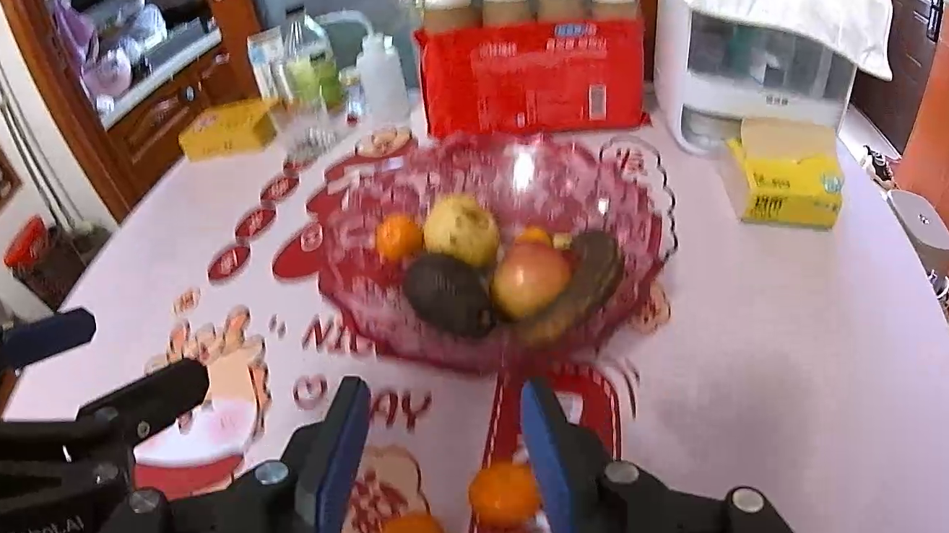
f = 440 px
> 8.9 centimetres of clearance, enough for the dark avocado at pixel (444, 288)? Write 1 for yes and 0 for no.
1
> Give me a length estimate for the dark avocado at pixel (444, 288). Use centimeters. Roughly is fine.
It's 8 centimetres long.
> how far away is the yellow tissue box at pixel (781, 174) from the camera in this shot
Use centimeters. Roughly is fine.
Maybe 36 centimetres.
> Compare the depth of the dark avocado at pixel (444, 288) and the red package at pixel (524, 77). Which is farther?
The red package is further.
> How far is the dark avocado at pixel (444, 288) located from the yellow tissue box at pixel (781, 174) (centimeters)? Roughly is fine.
Looks like 37 centimetres.
